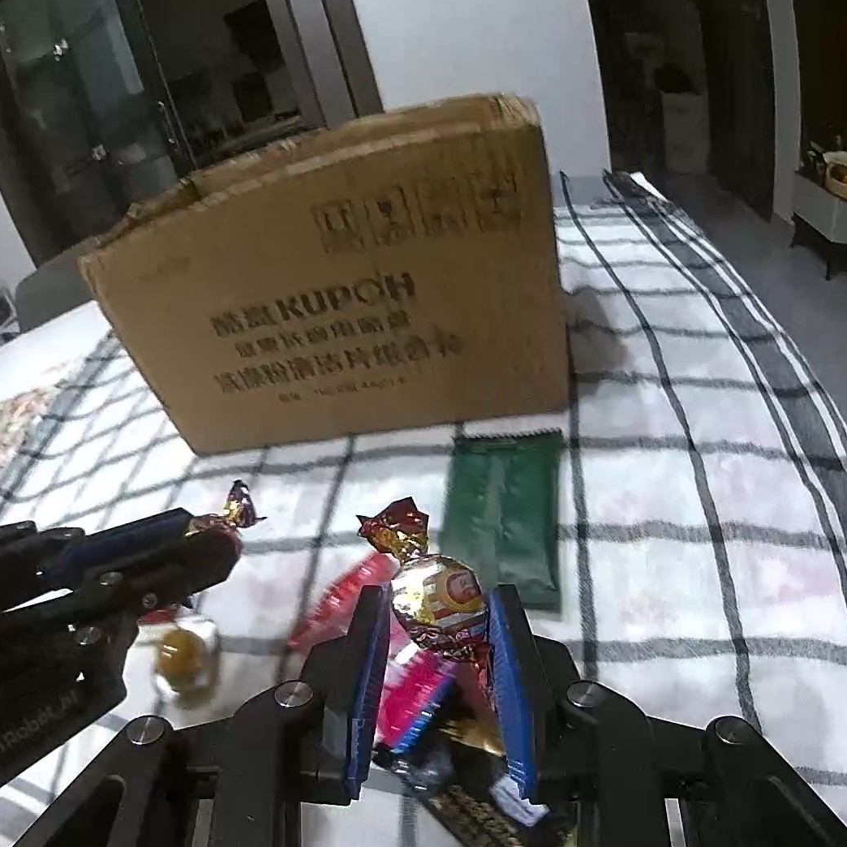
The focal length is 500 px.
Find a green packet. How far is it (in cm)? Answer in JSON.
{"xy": [500, 516], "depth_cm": 19.2}
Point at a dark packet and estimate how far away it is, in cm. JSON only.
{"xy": [454, 769], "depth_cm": 13.0}
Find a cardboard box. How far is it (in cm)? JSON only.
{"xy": [355, 278], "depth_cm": 18.8}
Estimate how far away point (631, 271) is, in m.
0.325
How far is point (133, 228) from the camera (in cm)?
21.8
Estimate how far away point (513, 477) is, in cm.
20.4
